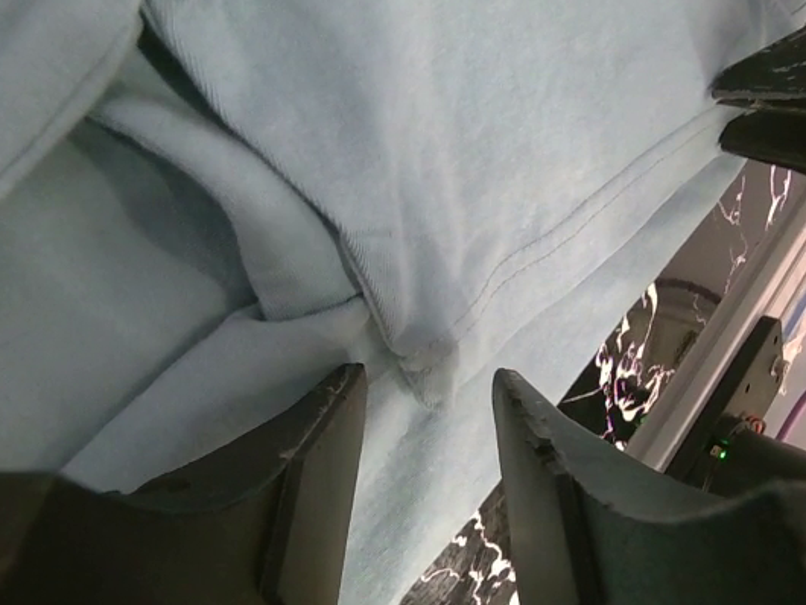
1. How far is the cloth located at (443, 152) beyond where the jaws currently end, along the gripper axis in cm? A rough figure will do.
4cm or so.
